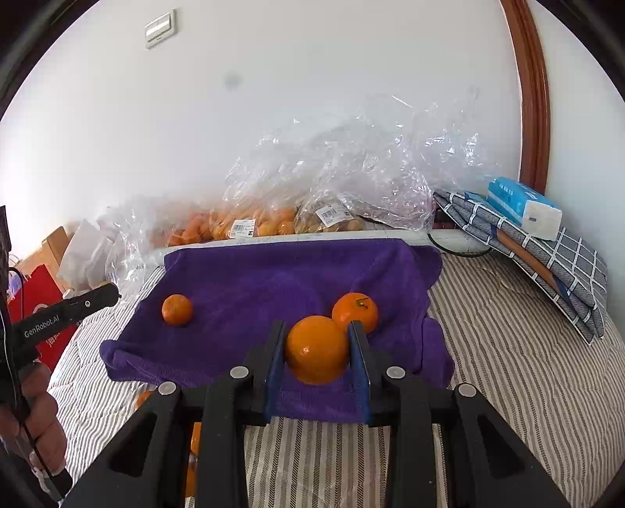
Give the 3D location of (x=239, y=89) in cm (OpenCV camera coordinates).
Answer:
(-14.8, -33.5, 35.0)

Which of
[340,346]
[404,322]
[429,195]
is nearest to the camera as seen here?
[340,346]

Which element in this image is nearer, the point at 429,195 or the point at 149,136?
the point at 429,195

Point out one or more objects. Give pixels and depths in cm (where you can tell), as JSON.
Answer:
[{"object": "tissue pack", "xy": [523, 207]}, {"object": "striped bedding", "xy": [508, 351], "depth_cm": 17.4}, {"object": "large orange", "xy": [317, 349], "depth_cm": 9.7}]

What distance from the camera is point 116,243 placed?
33.9 cm

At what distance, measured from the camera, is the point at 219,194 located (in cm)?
45.4

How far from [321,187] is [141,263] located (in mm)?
344

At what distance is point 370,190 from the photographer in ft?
1.14

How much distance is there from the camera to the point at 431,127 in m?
0.24

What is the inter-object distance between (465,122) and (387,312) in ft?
1.40

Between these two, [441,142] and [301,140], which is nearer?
[441,142]

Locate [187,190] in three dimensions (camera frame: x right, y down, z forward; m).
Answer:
(-0.289, -0.166, 0.461)

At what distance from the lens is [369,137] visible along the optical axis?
33.1cm

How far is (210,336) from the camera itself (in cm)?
24.3

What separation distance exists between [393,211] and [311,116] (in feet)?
0.78

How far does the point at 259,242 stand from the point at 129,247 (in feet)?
0.86

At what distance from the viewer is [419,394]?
63mm

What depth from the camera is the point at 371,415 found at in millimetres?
62
